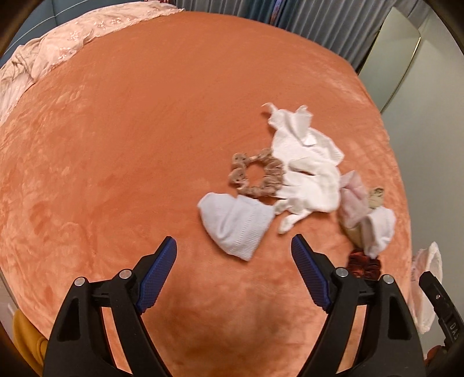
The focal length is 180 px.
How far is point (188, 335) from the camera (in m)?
0.13
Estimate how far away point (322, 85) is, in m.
0.44
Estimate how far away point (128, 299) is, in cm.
5.4
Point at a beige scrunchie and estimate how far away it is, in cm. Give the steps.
Pixel: (273, 179)
Edge pixels: (228, 178), (283, 169)
Size in the image = √((283 − 228)² + (178 − 169)²) = 56 px
Actual size ≈ 7.3 cm
Distance from the camera = focal length × actual size ÷ size in the image = 180 × 7.3 ÷ 56 = 23.5 cm
